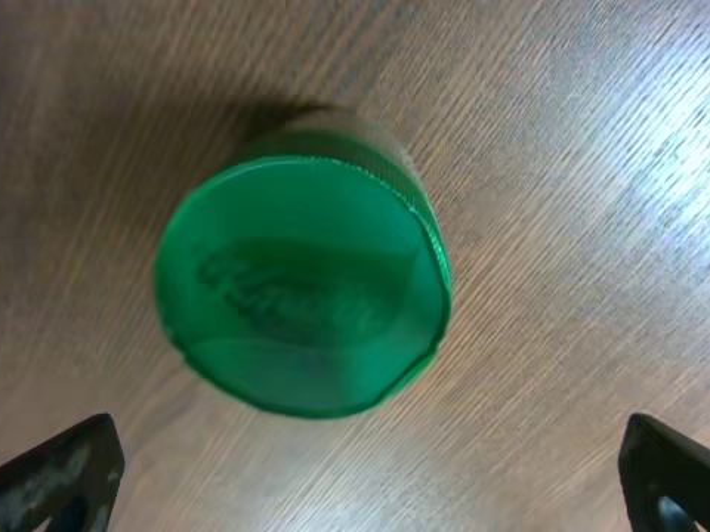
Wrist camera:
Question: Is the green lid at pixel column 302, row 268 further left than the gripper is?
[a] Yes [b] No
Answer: a

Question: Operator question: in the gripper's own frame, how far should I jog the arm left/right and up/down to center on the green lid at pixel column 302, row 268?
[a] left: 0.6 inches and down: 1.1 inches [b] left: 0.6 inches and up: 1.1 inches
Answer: b

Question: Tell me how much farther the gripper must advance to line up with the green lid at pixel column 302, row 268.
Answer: 0.9 inches

